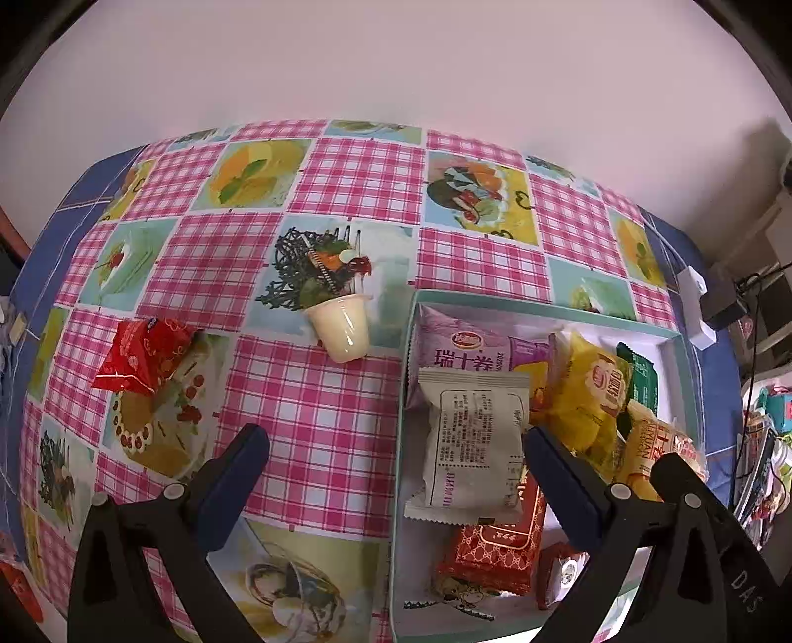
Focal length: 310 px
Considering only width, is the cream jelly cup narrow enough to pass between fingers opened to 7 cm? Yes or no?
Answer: Yes.
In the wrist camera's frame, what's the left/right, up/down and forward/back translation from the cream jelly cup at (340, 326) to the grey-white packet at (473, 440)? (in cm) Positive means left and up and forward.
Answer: -7.2, -5.9, -3.5
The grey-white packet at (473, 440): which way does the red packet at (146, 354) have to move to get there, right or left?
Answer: right
